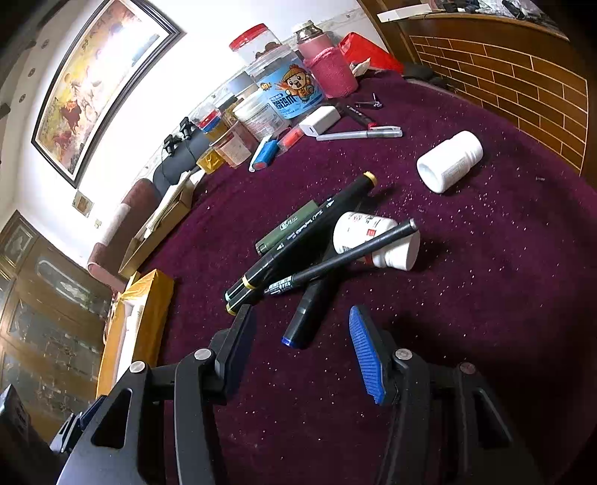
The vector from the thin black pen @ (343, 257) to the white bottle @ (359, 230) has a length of twenty millimetres.
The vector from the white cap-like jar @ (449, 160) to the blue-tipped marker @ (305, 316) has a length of one hundred fifty-seven millimetres.
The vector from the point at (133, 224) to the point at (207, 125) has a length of one thousand four hundred seventy-six millimetres.
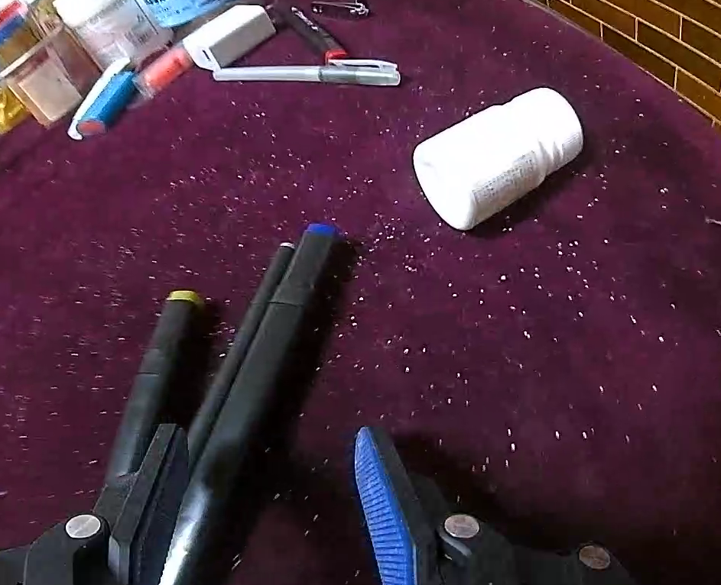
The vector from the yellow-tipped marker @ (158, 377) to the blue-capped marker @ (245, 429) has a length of thirty-nine millimetres.
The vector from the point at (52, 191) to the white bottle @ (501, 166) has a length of two hundred ninety-eight millimetres.
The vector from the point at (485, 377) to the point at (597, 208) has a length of seventy-five millimetres.
